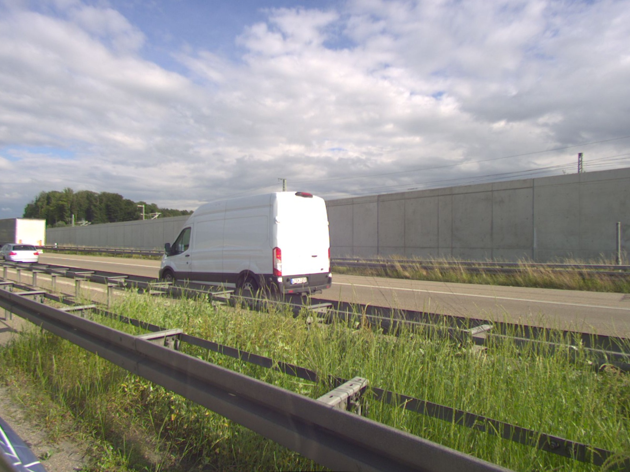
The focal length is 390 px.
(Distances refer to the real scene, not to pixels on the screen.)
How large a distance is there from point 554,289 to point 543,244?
24.4 feet

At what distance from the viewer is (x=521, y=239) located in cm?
2214

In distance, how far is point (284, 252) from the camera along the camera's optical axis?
28.3ft

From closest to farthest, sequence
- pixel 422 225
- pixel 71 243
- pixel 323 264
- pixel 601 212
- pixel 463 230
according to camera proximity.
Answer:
1. pixel 323 264
2. pixel 422 225
3. pixel 601 212
4. pixel 463 230
5. pixel 71 243

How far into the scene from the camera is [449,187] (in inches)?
983

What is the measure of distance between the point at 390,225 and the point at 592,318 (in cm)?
506

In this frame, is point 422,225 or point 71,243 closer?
point 422,225

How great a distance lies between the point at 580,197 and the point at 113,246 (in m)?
54.9

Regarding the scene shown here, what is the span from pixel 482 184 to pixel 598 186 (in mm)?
5674

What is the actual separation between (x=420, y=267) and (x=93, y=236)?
62.3 metres

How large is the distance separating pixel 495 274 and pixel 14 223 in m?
45.3

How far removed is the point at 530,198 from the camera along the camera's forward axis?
21884 millimetres

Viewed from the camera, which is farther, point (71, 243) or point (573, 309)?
point (71, 243)

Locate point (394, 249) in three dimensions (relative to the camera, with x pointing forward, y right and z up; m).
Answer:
(7.38, 1.49, -0.25)

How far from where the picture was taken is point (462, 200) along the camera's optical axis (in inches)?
957

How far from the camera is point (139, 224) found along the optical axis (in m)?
51.0

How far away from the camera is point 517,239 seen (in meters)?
22.2

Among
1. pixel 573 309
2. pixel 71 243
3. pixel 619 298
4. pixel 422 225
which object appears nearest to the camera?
pixel 422 225

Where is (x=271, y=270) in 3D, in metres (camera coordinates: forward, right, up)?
(8.82, -0.98, -0.76)

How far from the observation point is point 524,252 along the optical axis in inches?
868

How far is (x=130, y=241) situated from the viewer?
52.3 m

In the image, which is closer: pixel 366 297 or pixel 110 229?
pixel 366 297

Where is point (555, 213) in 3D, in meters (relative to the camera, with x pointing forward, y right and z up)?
(21.08, 12.86, 1.16)
